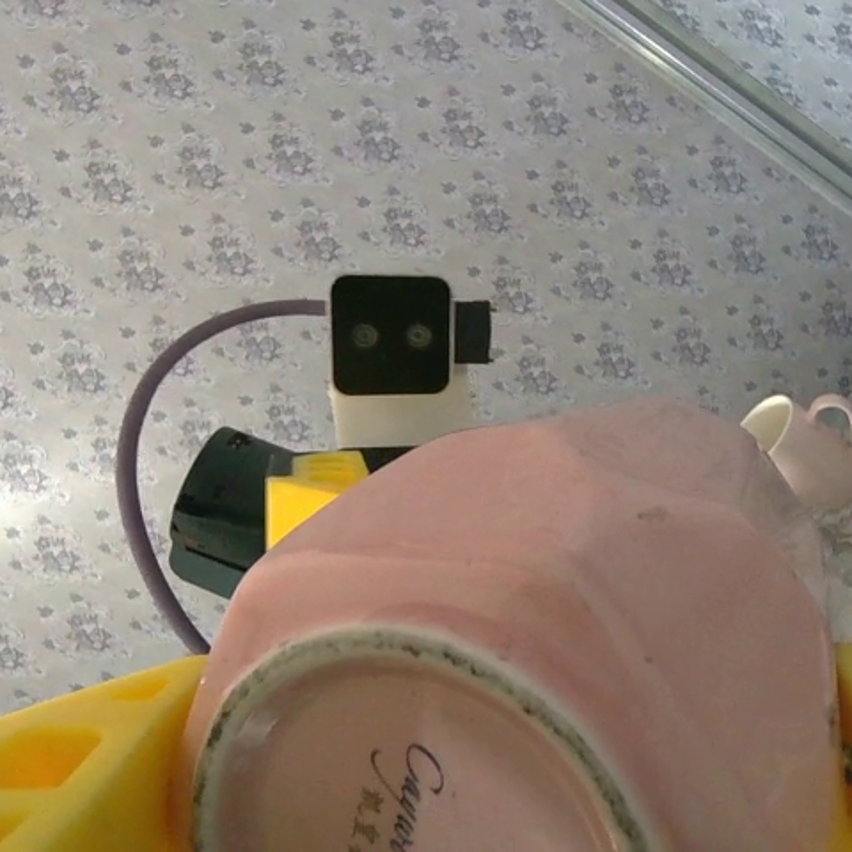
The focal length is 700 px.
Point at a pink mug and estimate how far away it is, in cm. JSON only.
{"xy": [547, 638], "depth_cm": 6.2}
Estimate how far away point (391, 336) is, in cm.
23.9
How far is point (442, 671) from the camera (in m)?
0.064
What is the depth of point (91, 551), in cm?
69.7
